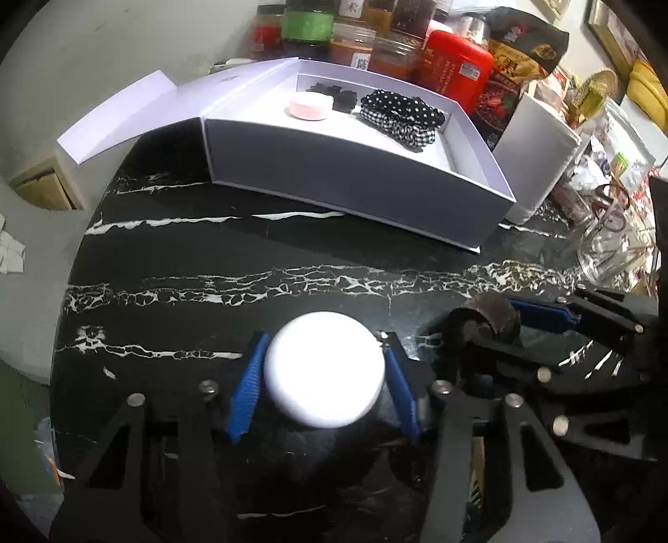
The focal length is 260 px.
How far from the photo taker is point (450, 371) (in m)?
0.14

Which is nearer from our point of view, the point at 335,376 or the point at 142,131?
the point at 335,376

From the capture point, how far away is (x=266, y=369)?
0.10 meters

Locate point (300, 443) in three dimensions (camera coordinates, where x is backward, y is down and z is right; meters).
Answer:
(-0.103, 0.083, -0.013)

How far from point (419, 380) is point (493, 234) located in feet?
0.66

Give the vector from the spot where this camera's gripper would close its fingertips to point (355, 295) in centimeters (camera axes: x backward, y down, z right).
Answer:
(-2.2, -2.0, 1.6)

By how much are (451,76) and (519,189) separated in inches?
7.04

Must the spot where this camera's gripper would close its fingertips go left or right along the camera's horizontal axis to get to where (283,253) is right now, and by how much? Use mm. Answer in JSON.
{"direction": "left", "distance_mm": 28}

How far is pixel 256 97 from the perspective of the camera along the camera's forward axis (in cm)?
19.1

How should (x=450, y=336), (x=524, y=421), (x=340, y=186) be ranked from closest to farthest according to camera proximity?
(x=524, y=421) → (x=450, y=336) → (x=340, y=186)

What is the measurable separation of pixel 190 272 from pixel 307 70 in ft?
0.98

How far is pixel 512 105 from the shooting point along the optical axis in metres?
0.24

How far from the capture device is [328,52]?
0.834 feet

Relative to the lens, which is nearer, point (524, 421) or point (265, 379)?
point (524, 421)

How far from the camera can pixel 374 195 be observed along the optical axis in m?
0.17

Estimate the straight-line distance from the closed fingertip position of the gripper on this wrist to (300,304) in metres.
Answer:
0.03

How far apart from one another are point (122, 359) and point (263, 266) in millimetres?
104

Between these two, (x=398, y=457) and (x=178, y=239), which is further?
(x=178, y=239)

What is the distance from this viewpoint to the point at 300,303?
14.3cm

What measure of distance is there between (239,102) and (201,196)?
3.32 inches

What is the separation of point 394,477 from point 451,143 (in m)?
0.34

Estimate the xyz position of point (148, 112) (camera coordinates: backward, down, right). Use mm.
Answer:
(-195, -180, -204)

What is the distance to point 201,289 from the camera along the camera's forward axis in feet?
0.45

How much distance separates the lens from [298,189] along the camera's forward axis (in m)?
0.18

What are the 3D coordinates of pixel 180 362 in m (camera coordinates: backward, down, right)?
(-0.112, 0.047, -0.077)

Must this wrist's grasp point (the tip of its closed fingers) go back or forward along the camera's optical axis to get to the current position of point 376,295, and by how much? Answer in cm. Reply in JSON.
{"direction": "forward", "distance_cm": 2.5}

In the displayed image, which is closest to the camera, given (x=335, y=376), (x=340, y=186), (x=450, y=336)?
(x=335, y=376)
